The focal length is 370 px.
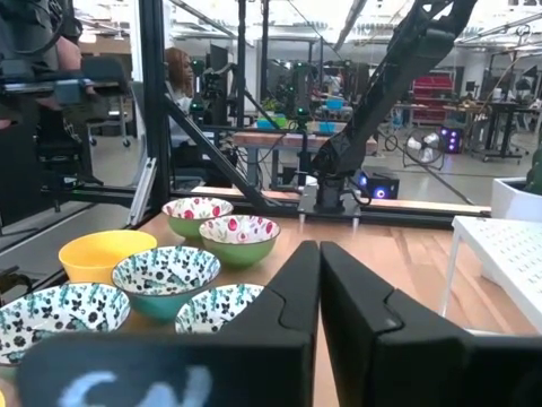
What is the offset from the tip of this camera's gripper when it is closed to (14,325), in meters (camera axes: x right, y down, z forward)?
(-0.268, 0.102, 0.261)

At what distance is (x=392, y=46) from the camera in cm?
53.1

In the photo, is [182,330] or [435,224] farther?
[435,224]

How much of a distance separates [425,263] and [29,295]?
57.4 cm

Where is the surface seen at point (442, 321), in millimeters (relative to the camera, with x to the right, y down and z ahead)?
(29, 20, 61)

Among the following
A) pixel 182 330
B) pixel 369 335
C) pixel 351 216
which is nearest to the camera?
pixel 369 335

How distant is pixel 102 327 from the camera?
393mm

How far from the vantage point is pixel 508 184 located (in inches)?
21.75

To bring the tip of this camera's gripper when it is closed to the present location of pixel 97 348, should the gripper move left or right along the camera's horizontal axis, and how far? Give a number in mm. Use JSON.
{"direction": "left", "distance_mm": 31}

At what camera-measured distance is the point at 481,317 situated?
1.559 ft

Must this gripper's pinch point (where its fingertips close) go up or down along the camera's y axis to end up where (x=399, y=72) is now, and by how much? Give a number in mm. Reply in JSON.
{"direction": "up", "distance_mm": 211}

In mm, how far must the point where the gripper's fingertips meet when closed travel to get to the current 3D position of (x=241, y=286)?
318

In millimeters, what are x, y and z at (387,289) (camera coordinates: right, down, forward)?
(23, 17, 73)

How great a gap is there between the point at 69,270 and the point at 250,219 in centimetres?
29.3

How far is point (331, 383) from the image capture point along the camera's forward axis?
0.337 metres

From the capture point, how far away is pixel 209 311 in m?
0.403

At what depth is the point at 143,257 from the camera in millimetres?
509

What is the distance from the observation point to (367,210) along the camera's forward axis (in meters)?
0.848

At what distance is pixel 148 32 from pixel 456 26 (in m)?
0.623

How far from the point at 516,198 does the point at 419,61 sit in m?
0.235

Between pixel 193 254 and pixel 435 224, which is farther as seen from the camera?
pixel 435 224

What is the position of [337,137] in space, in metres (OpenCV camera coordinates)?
(0.126, -0.125, 0.693)

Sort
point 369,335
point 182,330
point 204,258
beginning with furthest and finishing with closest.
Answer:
1. point 204,258
2. point 182,330
3. point 369,335

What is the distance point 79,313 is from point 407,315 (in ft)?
1.387

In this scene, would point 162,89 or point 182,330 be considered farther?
point 162,89

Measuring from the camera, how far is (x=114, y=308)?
0.400 metres
